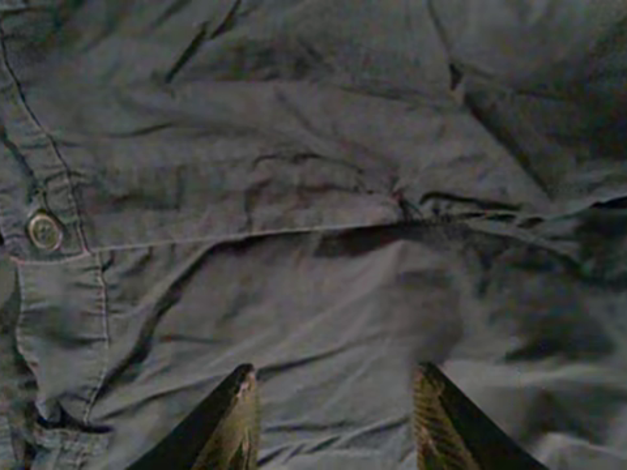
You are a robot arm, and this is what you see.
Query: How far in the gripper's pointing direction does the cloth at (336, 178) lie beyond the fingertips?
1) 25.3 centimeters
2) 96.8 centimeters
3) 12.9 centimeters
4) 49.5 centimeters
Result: 3
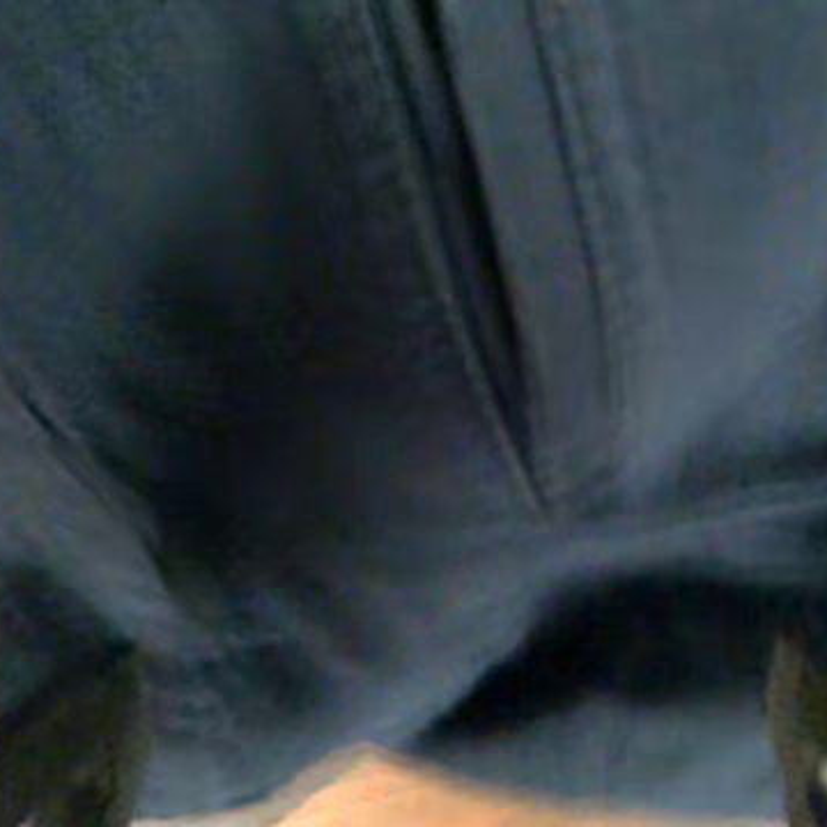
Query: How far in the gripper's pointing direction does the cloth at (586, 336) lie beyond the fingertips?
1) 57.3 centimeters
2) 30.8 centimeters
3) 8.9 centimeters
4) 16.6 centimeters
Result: 3
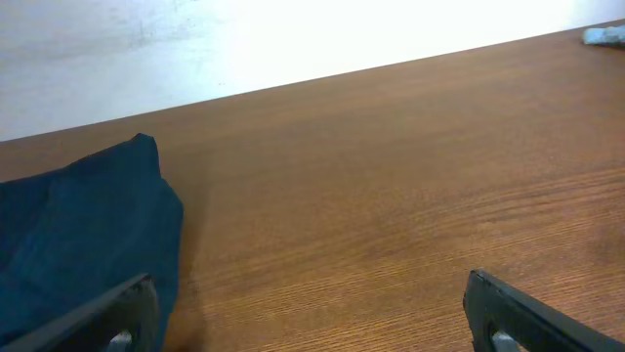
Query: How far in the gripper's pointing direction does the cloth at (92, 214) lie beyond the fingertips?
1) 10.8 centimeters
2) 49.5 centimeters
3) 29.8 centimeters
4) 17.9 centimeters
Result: 4
